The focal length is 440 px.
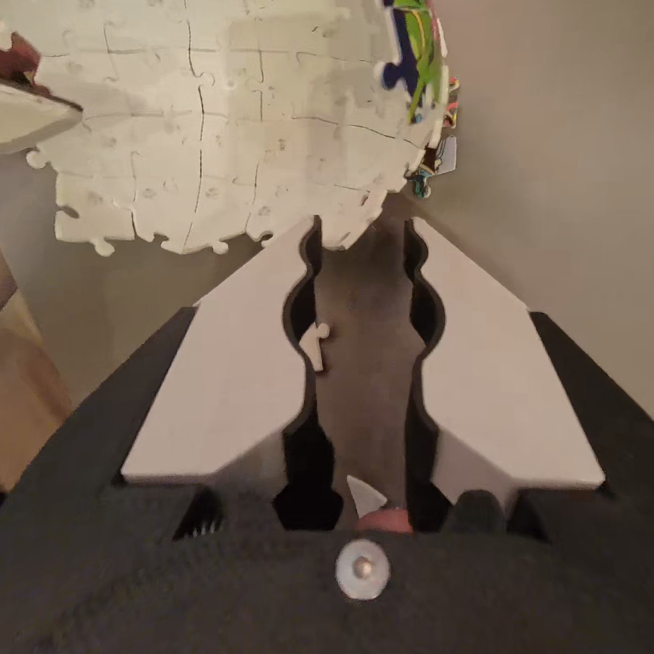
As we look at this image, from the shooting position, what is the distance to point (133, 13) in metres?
0.135

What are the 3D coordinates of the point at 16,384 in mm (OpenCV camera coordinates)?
(-193, 32, 304)

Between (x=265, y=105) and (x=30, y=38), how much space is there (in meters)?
0.072

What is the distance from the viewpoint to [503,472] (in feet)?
0.215

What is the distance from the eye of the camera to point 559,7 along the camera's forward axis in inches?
5.10

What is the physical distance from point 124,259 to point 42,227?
3.84 inches

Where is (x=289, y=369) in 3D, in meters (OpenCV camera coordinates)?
(-0.006, 0.007, 0.082)

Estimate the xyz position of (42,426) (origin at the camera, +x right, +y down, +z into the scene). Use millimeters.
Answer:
(-166, 54, 289)

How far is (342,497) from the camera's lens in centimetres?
16.7

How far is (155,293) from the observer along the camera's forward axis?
0.233 m

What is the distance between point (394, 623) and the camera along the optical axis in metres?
0.050

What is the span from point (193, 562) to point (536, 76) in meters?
0.160

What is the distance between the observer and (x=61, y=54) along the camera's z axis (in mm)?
136

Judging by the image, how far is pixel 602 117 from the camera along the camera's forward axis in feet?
0.402

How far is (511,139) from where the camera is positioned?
13.8 centimetres
